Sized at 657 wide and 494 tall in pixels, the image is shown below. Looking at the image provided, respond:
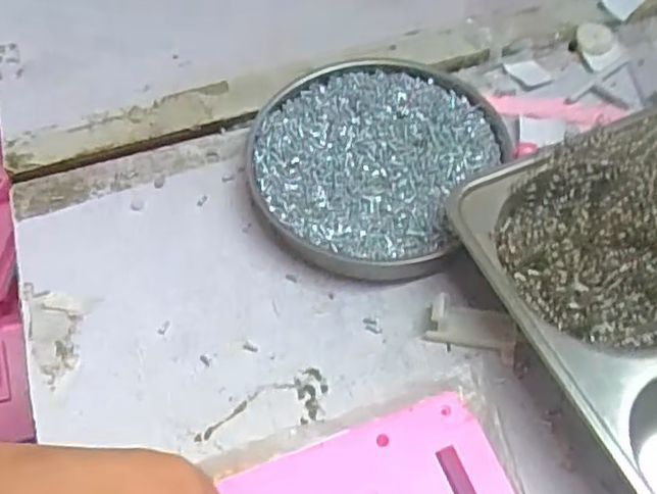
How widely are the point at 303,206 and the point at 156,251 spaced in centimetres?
8.0

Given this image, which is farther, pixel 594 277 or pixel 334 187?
pixel 334 187

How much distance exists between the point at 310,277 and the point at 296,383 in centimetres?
5.7

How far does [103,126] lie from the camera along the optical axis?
0.394 meters

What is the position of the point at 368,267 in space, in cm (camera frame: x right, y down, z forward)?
(1.9, 1.0, 33.1)

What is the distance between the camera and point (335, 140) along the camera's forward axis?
372 millimetres

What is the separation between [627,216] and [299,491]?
0.606ft

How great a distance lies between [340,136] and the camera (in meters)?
0.373

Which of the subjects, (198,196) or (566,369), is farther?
(198,196)

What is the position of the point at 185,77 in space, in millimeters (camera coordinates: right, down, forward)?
(-89, -105, 425)

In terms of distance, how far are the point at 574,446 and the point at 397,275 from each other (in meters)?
0.111

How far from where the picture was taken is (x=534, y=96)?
0.410 m

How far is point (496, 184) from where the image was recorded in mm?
325

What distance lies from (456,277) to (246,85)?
17.5 cm

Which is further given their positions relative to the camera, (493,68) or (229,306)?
(493,68)

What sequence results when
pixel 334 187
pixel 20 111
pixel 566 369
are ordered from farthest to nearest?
pixel 20 111, pixel 334 187, pixel 566 369

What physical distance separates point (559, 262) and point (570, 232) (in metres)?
0.016

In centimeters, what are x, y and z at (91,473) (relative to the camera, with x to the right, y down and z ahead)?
(-5.3, 5.1, 15.4)

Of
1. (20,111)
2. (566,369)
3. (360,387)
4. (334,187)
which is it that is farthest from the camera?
(20,111)

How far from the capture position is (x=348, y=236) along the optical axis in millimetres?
342

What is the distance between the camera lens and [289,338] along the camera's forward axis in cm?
32.8

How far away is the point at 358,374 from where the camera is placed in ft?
1.047

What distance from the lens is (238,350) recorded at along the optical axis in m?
0.324
